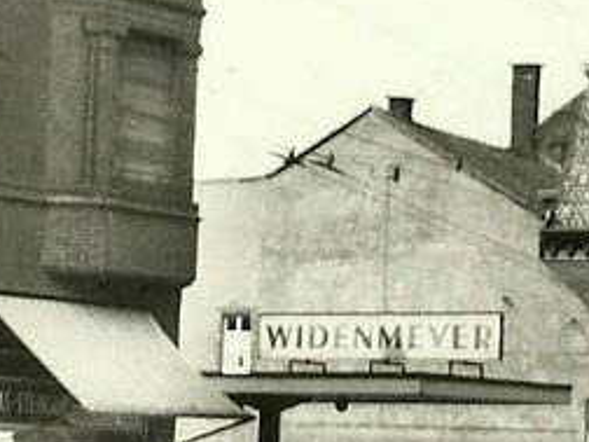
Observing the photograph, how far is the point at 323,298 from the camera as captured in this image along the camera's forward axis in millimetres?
53623

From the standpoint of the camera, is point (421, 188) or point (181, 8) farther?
point (421, 188)

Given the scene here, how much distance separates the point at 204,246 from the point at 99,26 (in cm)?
2913

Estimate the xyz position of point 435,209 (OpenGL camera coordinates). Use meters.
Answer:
(3.15, 0.26, -52.28)

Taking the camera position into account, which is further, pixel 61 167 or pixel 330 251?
pixel 330 251

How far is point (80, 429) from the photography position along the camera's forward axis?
27.5 meters

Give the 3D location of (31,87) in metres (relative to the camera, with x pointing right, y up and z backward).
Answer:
(-2.97, 1.51, -26.78)

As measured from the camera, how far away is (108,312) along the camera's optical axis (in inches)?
1096

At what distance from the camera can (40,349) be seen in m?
26.1

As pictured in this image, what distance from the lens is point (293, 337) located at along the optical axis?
3801 cm

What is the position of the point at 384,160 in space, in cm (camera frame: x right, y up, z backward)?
(204, 138, -5328)

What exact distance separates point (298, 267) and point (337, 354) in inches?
644

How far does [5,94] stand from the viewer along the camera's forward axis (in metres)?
26.4

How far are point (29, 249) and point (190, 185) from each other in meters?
2.70

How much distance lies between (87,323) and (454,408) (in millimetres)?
24491

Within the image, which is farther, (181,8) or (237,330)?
(237,330)

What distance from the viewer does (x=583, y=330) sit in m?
50.5

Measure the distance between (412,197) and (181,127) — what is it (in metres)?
24.4

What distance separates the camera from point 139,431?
2818 centimetres

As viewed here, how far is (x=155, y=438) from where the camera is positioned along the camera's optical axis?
93.3ft

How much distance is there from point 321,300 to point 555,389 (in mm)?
13528
